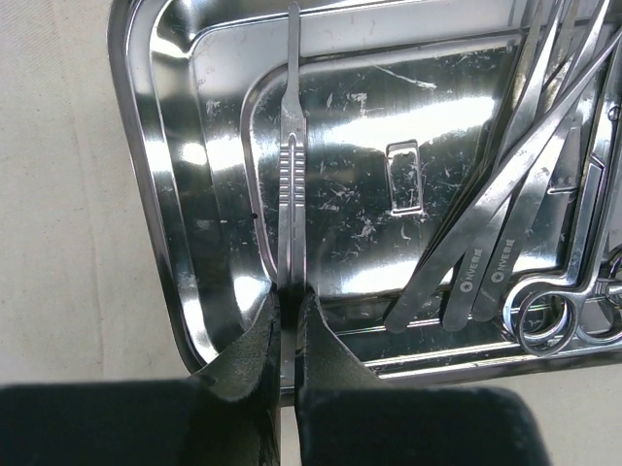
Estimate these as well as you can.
Does the point at column 551, row 115 lie beyond 10cm of the camera? Yes or no? Yes.
In this image, is the point at column 366, row 353 over 10cm away from the camera? Yes or no? Yes.
In this picture, how far from the camera is the point at column 224, row 185? Roughly 14.0cm.
